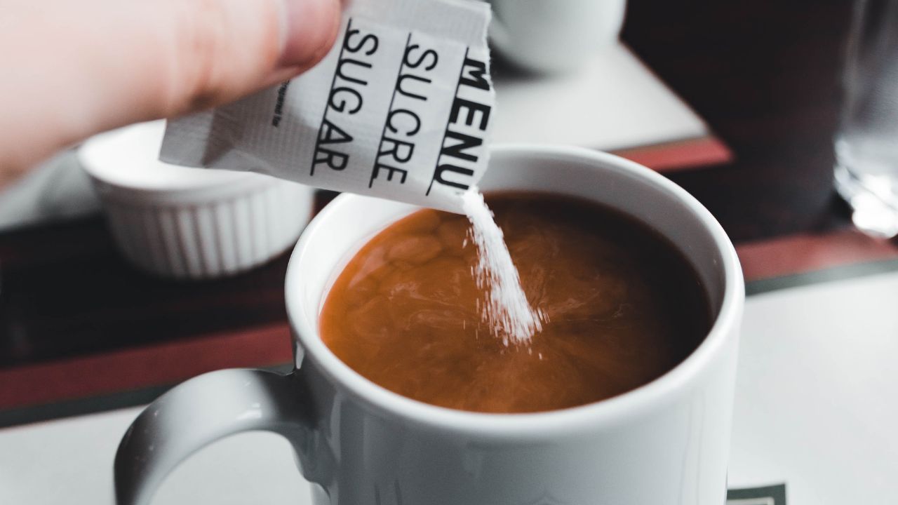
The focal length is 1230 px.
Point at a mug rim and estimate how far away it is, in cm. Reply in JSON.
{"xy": [547, 417], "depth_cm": 21.6}
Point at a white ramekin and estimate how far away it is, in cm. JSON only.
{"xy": [189, 207], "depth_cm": 37.2}
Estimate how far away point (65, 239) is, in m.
0.402
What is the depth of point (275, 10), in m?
0.211
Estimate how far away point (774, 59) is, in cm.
49.5
